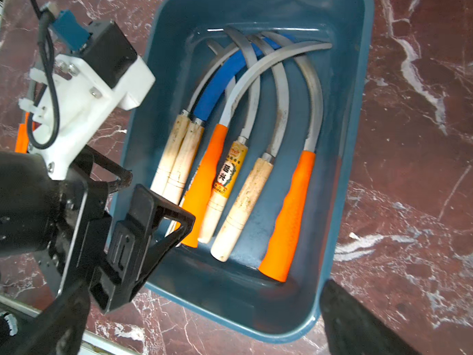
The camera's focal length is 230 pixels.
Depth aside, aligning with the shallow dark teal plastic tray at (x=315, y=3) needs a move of 5.2 in right and 4.7 in up.
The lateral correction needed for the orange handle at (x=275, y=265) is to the right.
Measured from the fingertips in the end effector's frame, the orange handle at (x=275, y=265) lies 3.3 in right, 5.2 in down and 5.0 in forward.
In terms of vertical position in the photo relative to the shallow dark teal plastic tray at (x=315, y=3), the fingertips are further down.
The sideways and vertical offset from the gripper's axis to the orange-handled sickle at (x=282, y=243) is 3.6 in right and 4.5 in down.
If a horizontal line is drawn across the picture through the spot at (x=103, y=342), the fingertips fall above it.
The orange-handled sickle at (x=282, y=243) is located 7.9 in from the end effector's fingertips.
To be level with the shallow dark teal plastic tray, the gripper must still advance 10.3 in.
